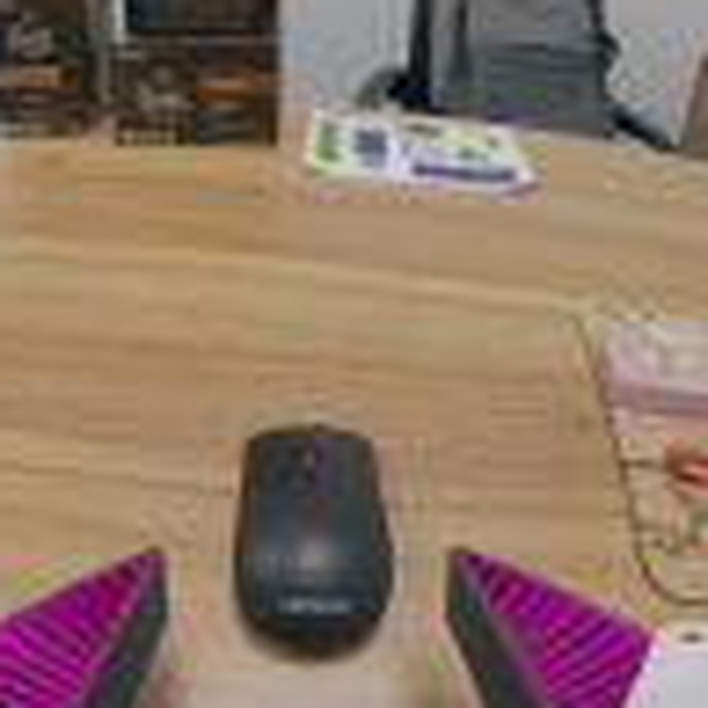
Work out how far the surface at (237, 675) is from the surface at (229, 127). (Unit: m) No need to be exact. Tell me briefly. Answer: That's roughly 0.44 meters.
Now find how far the surface at (558, 222) is from the surface at (361, 675). (Unit: m) No need to be exact. Tell me briefly. Answer: Somewhere around 0.38 meters.
What's the range from the camera to the surface at (62, 339) (m)? No need to be exact. Tell me briefly. Answer: It's roughly 0.33 meters from the lens.
